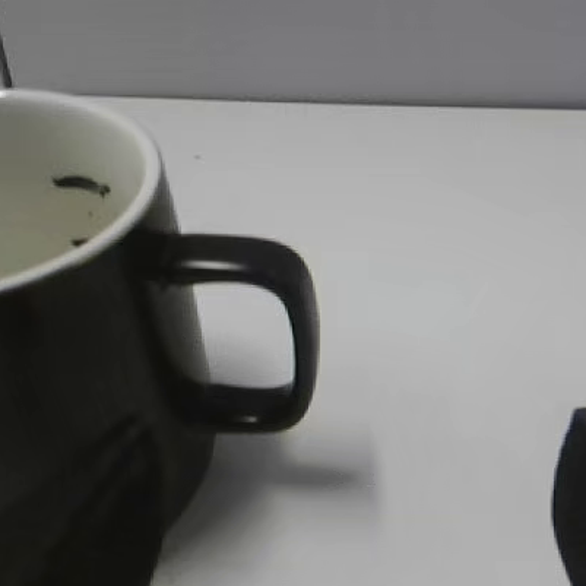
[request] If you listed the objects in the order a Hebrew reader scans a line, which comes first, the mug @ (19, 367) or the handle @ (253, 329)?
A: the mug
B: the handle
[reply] B: the handle
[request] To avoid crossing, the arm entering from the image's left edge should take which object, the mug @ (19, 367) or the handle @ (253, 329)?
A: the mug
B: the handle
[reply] A: the mug
